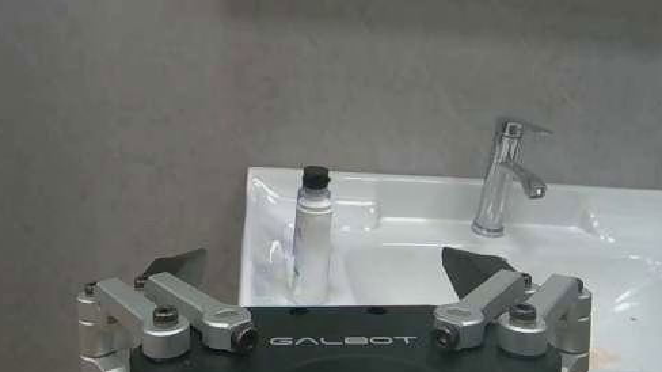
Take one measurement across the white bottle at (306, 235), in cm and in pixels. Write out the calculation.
Actual span ≈ 4.0 cm
Endpoints: (294, 235), (330, 236)
Span in pixels = sqrt((330 - 294)^2 + (236 - 235)^2) = 36 px
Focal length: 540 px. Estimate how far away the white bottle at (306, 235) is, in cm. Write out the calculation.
Depth = focal length * actual span / span in pixels = 540 * 4.0 / 36 = 60.0 cm
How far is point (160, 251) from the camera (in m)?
0.91
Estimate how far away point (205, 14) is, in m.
0.83
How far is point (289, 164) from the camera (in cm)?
89.0
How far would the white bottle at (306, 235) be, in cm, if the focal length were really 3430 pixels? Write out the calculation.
Depth = focal length * actual span / span in pixels = 3430 * 4.0 / 36 = 381.1 cm
